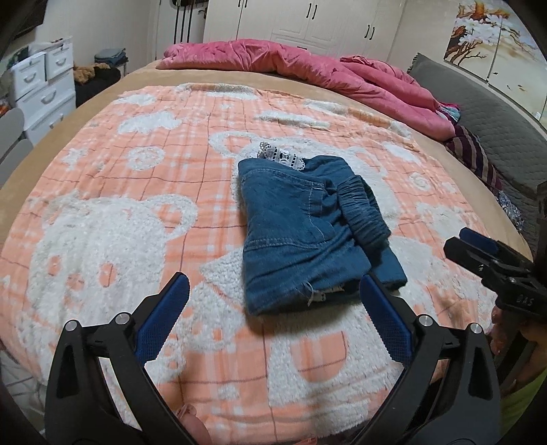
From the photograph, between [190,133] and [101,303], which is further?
[190,133]

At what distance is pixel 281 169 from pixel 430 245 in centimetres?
27.5

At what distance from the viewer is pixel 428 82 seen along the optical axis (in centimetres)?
123.2

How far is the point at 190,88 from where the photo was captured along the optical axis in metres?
0.483

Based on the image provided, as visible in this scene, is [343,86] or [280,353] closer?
[280,353]

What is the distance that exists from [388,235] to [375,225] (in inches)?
0.75

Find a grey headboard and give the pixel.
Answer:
[479,113]

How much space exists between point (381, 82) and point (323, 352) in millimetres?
1282

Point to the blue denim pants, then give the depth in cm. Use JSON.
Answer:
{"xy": [307, 233], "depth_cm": 19.4}

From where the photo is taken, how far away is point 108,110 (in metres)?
0.362

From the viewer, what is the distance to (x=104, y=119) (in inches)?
12.96

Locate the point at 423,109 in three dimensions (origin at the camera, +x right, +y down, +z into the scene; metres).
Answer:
(0.826, -0.598, 0.821)

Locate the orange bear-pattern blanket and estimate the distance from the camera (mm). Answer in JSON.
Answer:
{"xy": [119, 191], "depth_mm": 221}

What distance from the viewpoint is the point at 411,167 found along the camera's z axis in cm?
44.9

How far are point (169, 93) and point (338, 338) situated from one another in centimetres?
63.7

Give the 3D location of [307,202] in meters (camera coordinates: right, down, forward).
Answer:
(0.037, -0.017, 0.225)

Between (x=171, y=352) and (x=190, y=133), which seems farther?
(x=190, y=133)

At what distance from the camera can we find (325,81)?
80.8cm

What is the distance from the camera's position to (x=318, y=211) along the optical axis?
0.222m

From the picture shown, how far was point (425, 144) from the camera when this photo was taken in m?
0.669

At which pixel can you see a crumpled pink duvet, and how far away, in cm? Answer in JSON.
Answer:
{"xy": [307, 68], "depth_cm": 77.5}
